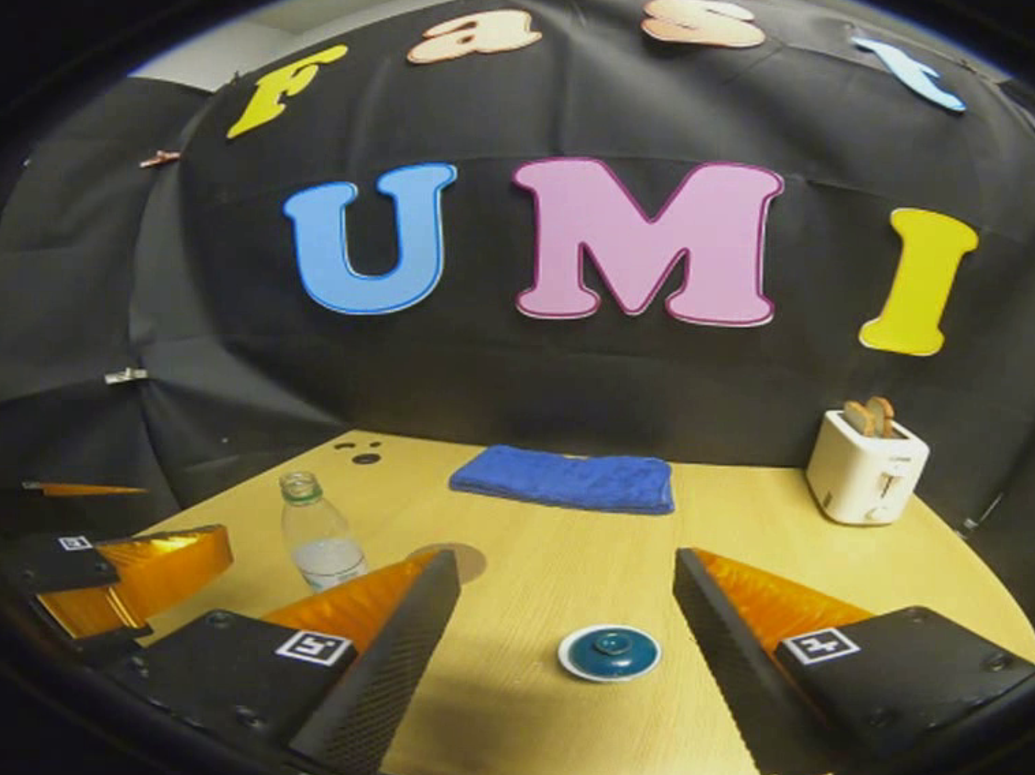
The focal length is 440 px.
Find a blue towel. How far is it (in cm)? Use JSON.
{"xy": [579, 482], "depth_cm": 73.0}
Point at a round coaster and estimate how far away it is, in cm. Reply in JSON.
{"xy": [609, 652], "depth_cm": 33.6}
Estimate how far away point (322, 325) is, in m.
0.795
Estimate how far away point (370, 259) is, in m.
0.714
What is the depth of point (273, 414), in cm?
91.1
